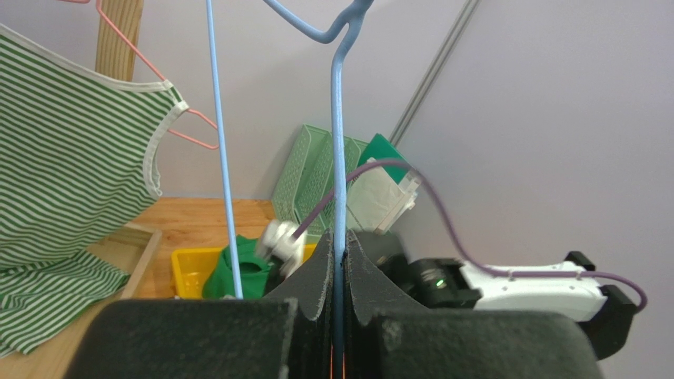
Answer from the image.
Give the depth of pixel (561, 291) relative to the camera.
~39.3 cm.

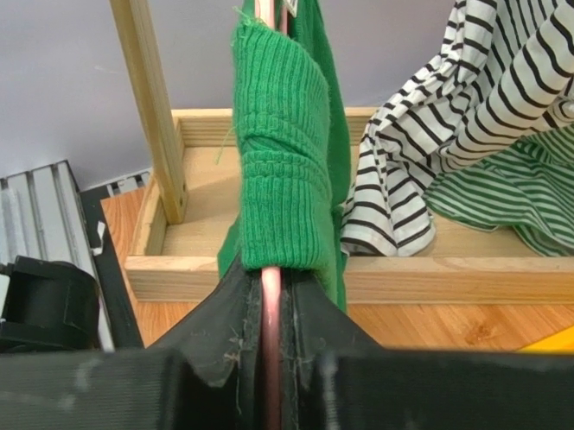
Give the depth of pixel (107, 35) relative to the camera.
~60.0 cm.

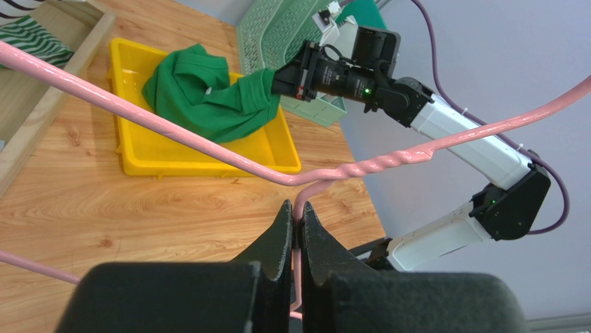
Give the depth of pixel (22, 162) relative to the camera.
~38.1 cm.

